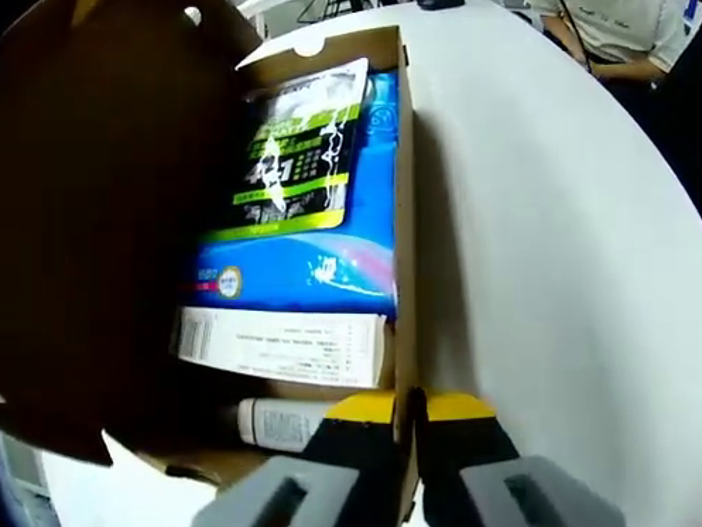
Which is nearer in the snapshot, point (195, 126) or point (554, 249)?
point (554, 249)

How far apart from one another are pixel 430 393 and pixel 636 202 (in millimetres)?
225

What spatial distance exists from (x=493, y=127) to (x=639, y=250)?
0.532ft

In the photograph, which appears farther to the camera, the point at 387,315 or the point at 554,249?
the point at 554,249

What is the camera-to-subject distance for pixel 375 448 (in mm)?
69

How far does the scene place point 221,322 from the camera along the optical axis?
13.1cm

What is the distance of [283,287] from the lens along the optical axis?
0.449 ft

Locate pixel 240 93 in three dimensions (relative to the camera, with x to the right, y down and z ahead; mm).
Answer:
(-107, -151, 228)

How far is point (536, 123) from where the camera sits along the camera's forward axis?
21.1 centimetres

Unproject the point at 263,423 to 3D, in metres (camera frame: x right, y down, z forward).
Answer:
(-0.050, 0.084, 0.138)

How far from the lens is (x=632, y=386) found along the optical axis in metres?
0.11

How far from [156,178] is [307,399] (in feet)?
0.53

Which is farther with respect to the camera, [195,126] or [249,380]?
[195,126]

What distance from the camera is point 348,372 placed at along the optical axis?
104mm

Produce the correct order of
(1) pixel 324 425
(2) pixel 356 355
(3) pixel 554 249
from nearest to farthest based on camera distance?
(1) pixel 324 425
(2) pixel 356 355
(3) pixel 554 249

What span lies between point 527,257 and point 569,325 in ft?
0.17

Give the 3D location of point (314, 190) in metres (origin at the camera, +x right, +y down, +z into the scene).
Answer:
(-0.020, -0.038, 0.150)

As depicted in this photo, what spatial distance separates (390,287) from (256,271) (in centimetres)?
6.8

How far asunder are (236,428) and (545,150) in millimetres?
301

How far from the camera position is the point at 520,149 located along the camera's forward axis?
20.4 cm

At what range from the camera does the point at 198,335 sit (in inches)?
5.18

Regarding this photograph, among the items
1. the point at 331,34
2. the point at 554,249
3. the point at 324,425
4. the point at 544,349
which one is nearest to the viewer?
the point at 324,425

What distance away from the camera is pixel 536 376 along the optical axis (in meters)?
0.14
